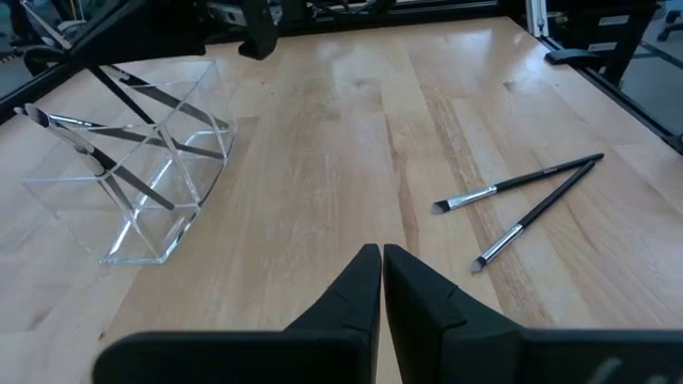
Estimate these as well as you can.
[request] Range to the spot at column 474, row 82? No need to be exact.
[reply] ~42 cm
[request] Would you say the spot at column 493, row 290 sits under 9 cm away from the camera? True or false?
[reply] False
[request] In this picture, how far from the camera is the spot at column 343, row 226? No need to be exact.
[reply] ~26 cm
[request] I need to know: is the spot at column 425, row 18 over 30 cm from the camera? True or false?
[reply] True
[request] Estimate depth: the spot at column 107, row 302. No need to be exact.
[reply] ~23 cm
